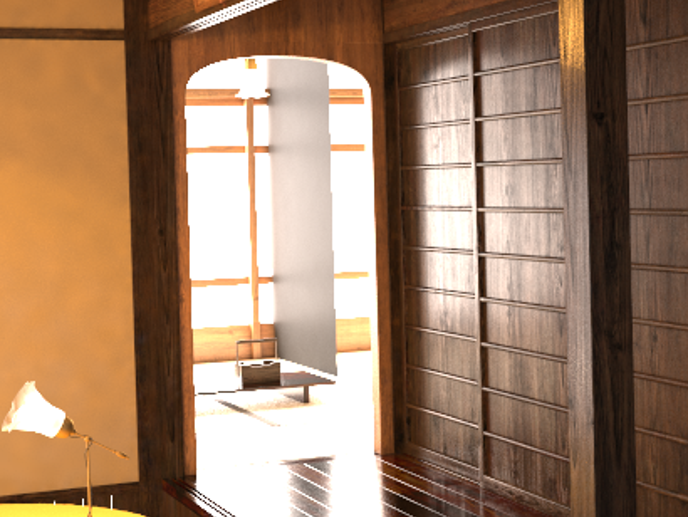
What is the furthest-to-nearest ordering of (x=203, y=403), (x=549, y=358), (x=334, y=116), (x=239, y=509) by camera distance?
1. (x=334, y=116)
2. (x=203, y=403)
3. (x=239, y=509)
4. (x=549, y=358)

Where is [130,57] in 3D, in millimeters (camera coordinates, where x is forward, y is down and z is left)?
(6746, -907, 964)

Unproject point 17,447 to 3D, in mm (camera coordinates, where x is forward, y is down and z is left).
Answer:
(6644, 830, 1435)

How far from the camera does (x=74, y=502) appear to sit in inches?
265

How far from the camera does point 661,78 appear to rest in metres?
5.00

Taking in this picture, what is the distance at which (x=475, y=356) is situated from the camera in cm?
655

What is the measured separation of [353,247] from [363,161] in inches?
37.5

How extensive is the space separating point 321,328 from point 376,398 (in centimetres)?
325

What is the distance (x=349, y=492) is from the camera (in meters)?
6.43

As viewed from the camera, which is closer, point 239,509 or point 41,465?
point 239,509

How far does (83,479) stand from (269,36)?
2.20 m

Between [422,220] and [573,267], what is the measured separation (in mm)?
3775

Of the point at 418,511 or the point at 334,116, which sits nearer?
the point at 418,511

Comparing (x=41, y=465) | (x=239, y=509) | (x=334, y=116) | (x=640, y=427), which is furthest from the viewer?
(x=334, y=116)

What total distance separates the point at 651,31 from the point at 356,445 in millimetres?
3216

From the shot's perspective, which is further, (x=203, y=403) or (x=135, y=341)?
(x=203, y=403)

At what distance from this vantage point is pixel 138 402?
6.82 metres

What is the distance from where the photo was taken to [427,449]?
7.06 meters

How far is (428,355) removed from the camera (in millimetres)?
7029

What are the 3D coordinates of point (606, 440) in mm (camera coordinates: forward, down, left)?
(3223, 396, -571)

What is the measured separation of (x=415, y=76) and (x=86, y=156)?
5.18ft

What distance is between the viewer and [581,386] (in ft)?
10.7

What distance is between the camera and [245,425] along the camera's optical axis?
831cm
